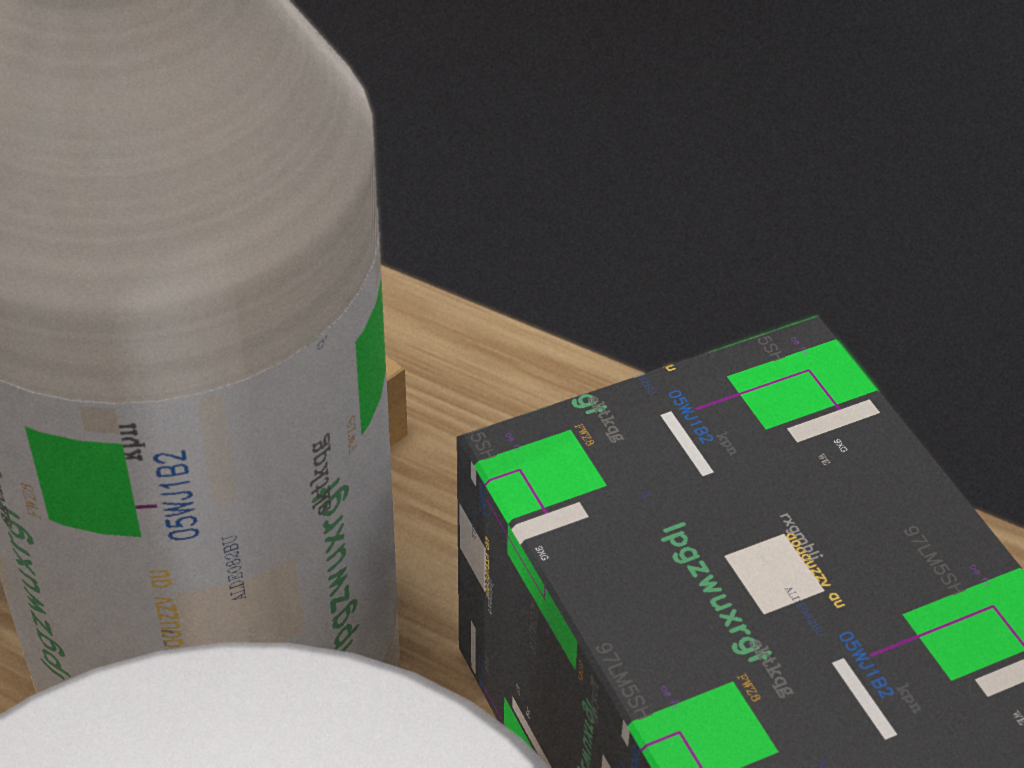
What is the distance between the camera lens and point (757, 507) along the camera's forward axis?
296 millimetres

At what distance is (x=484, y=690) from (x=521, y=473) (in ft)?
0.193

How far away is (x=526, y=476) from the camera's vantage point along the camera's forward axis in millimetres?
300

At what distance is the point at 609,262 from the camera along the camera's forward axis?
1.339 metres

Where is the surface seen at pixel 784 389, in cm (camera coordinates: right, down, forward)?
(4.5, 0.1, 31.4)

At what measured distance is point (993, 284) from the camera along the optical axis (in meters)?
1.329

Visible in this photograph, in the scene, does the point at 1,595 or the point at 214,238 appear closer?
the point at 214,238

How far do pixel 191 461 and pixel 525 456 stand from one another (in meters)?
0.063

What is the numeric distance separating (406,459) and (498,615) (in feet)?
0.238

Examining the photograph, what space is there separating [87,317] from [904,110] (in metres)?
1.291

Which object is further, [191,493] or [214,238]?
[191,493]

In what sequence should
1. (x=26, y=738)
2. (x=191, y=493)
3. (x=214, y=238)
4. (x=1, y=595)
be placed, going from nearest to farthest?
(x=26, y=738) → (x=214, y=238) → (x=191, y=493) → (x=1, y=595)

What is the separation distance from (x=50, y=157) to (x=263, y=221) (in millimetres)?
28

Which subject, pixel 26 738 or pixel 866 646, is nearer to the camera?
pixel 26 738

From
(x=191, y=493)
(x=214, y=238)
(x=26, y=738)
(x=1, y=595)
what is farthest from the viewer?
(x=1, y=595)

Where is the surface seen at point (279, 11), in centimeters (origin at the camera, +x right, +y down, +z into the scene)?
(-3.1, -4.9, 24.7)

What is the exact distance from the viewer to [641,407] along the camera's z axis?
0.310 metres

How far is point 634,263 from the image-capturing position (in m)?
1.338

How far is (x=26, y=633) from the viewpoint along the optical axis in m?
0.308

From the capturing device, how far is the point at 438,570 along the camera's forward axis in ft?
1.192

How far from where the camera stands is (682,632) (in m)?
0.280

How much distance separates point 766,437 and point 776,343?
0.071 feet

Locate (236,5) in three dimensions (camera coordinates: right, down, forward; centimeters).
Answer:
(-3.5, -4.8, 23.7)
